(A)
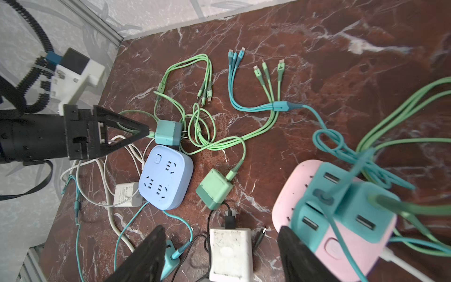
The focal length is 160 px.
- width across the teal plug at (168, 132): 4.7 cm
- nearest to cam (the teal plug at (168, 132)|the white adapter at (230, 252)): The white adapter
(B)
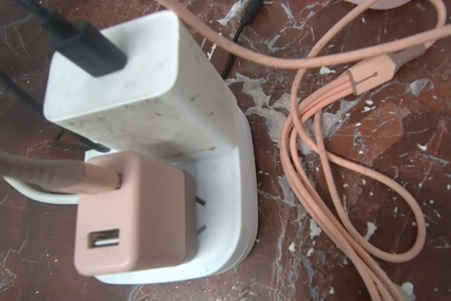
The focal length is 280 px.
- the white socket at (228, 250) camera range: 13.4 cm
